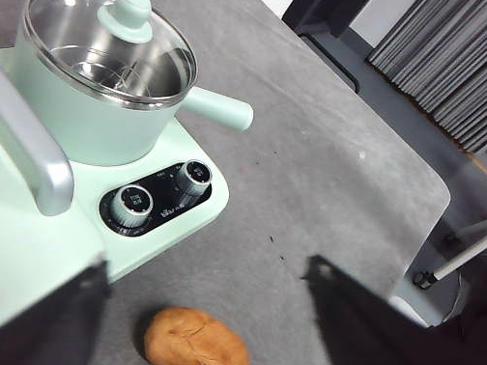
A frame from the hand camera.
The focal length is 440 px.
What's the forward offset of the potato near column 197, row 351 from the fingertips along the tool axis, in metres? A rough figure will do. Around 0.17 m to go.
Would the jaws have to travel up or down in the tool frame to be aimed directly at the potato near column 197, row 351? Go down.
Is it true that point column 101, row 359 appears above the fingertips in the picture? No.
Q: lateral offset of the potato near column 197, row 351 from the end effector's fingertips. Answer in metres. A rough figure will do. Maybe 0.01 m to the left.
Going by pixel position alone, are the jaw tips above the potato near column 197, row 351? Yes.
